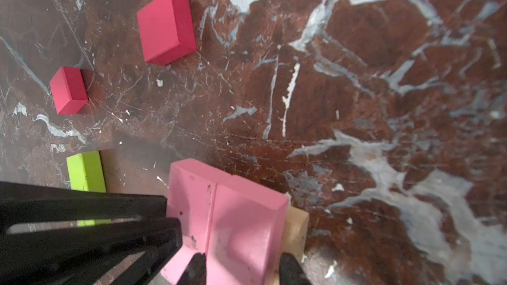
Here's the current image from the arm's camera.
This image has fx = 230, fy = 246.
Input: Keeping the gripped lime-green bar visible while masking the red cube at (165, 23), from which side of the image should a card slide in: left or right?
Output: right
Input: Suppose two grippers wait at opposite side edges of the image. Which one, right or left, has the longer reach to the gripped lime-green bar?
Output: right
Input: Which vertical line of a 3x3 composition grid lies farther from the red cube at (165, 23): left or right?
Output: right
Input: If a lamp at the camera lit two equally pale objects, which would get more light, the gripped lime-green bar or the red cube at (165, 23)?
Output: the red cube
